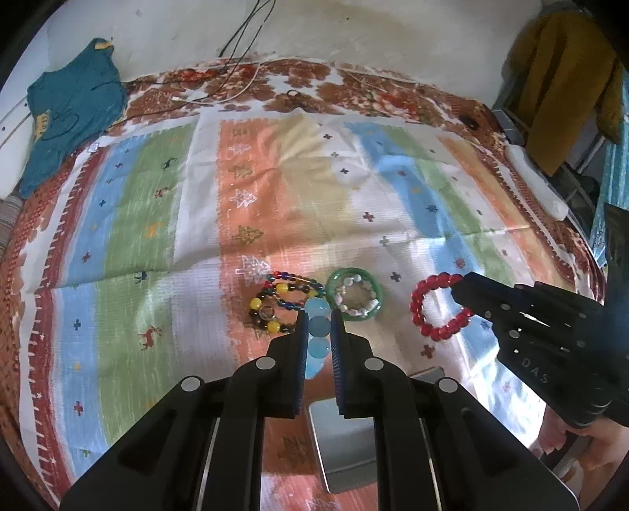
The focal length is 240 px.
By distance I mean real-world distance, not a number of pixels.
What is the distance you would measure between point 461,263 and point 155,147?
0.644 metres

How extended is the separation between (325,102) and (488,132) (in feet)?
2.500

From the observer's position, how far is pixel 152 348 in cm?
21.3

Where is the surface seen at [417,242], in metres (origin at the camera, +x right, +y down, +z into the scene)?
(0.156, -0.026, 0.360)

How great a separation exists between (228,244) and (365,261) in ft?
0.626

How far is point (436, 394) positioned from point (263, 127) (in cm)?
55.1

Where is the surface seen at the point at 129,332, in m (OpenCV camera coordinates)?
(-0.226, 0.088, 0.213)

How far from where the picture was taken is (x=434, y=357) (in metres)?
0.270

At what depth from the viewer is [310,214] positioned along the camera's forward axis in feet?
1.177

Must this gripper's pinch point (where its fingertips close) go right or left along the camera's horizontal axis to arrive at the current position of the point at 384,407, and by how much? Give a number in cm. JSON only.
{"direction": "right", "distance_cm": 1.9}

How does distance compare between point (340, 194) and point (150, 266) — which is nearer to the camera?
point (150, 266)

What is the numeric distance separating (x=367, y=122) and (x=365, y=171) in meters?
0.252

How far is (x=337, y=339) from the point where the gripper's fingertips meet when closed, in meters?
0.036

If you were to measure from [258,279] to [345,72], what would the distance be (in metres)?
0.819

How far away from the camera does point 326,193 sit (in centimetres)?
39.0

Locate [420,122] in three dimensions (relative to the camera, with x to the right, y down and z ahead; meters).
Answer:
(0.352, -0.478, 0.690)

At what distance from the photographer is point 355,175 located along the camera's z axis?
43.3cm

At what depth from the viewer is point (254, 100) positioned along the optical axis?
0.541m

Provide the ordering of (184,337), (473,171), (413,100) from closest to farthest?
(184,337)
(473,171)
(413,100)

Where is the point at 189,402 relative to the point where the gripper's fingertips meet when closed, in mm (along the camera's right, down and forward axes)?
(-39, 8, -75)

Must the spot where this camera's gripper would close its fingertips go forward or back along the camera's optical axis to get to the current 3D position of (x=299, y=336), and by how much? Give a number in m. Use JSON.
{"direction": "back", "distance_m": 0.032}

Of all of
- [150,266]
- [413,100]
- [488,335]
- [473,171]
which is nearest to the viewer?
[150,266]

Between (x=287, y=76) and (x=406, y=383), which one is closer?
(x=406, y=383)

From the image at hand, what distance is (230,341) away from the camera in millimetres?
242

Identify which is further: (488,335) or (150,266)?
(488,335)

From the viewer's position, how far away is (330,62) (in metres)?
0.682

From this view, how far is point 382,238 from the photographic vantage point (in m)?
0.352
